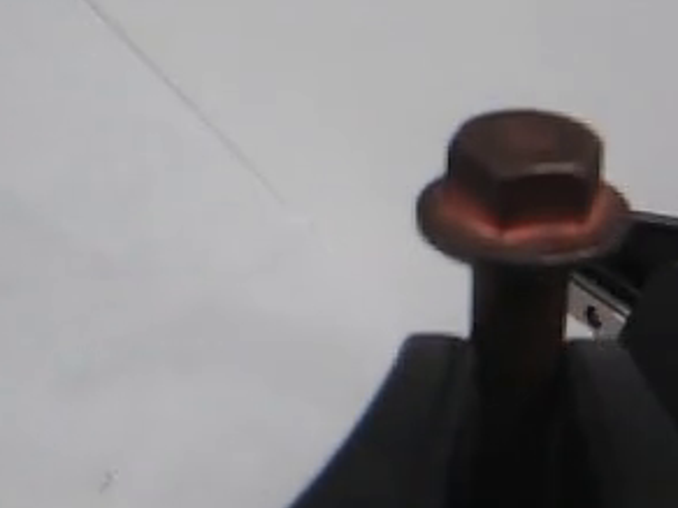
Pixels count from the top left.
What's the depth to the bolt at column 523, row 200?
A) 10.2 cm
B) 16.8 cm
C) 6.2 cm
A)
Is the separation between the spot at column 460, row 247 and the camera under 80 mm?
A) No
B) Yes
A)
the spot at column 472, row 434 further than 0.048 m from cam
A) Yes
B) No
A)
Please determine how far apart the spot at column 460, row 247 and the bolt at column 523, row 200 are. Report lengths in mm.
7 mm
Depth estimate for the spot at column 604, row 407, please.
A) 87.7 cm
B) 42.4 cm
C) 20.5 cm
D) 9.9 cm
D)
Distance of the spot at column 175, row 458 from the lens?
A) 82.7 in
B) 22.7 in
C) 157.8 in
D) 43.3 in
B)
